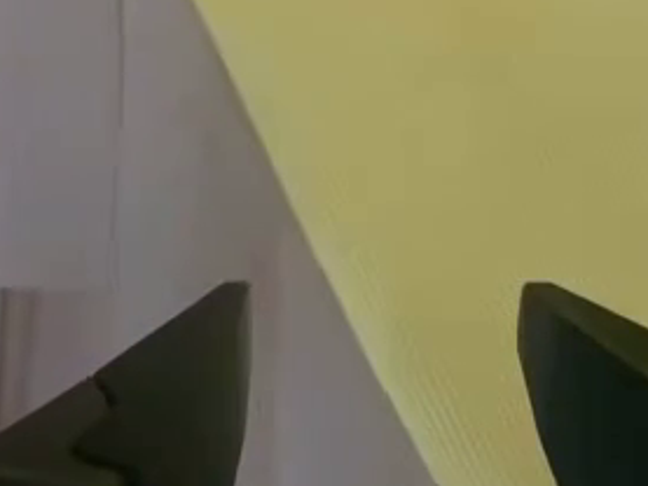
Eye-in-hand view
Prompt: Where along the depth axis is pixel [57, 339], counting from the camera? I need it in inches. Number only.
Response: 8.0

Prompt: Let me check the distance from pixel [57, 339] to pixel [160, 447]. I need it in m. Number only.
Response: 0.149

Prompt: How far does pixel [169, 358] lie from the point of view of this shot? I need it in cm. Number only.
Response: 8.0

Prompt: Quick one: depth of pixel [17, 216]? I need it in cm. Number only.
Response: 20.3

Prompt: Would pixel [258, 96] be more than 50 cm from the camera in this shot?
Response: no

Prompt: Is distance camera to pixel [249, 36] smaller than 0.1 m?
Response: no

